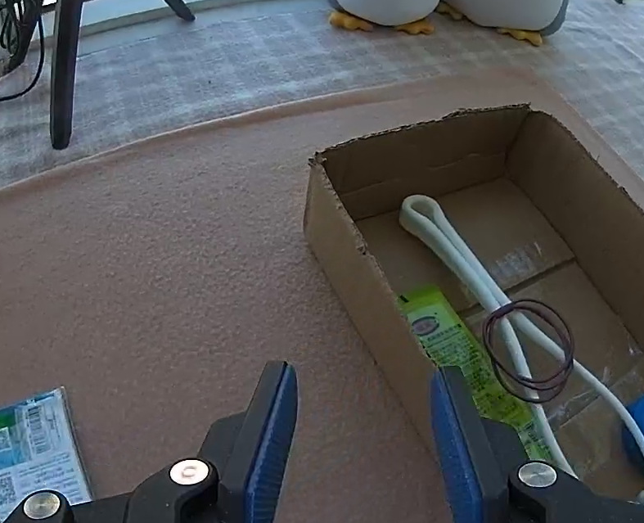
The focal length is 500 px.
How far does the cardboard box near (x=336, y=218) lie from the point of view of this shot? A rough figure will do.
232 mm

What depth would a depth sensor at the camera report for the pink desk near (x=165, y=276)? A rough figure will do.
274 mm

What's the 3D distance the cardboard box near (x=336, y=218) to the printed packet near (x=30, y=451)? A rough figure will do.
188 mm

how far is the pink desk near (x=165, y=276) from point (x=517, y=154) in real life
A rough figure will do.
244 mm

Please report the distance between the lens and point (x=290, y=288). A rough figure will do.
279 mm

Which one is farther, camera-wise: point (x=432, y=209) or the printed packet near (x=30, y=451)?
point (x=432, y=209)

Estimate the real-world distance between point (x=432, y=209) and point (x=179, y=457). A rough figure will do.
198 mm

